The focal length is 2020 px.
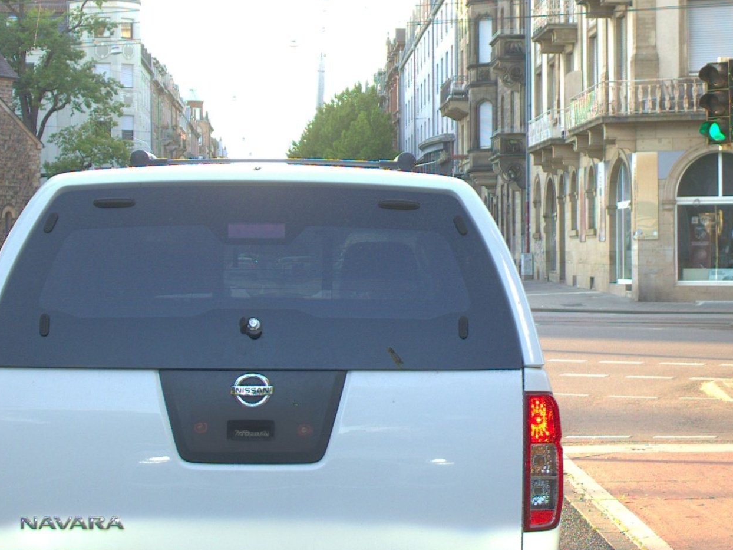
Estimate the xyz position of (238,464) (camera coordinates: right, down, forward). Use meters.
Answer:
(-0.36, 0.52, 5.59)

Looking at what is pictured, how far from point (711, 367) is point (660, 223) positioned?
94.4 ft

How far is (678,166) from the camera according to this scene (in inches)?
2014

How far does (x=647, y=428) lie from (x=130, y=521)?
10.9 meters

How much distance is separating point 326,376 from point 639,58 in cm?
5027

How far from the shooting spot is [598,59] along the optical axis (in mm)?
61648

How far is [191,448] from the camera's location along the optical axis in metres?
5.44

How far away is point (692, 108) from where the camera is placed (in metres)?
50.6

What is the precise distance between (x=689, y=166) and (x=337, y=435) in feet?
152

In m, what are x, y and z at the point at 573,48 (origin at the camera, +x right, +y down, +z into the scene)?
(6.67, -7.24, 65.05)

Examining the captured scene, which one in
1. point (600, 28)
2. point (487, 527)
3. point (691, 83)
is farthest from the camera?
point (600, 28)

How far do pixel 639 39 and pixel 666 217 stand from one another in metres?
6.11

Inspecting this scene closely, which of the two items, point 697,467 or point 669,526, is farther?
point 697,467

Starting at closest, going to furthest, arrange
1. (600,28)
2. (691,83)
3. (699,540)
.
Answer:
(699,540) → (691,83) → (600,28)

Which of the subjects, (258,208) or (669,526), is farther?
(669,526)

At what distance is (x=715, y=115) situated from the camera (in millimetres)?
50126

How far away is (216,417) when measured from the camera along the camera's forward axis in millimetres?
5463

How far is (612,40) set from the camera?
197 feet

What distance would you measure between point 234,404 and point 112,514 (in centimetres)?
45

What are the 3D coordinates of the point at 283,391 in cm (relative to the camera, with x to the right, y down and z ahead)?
(-23, 32, 553)

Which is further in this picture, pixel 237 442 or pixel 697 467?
pixel 697 467

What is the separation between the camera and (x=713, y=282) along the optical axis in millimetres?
51002

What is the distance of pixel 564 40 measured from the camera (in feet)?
213
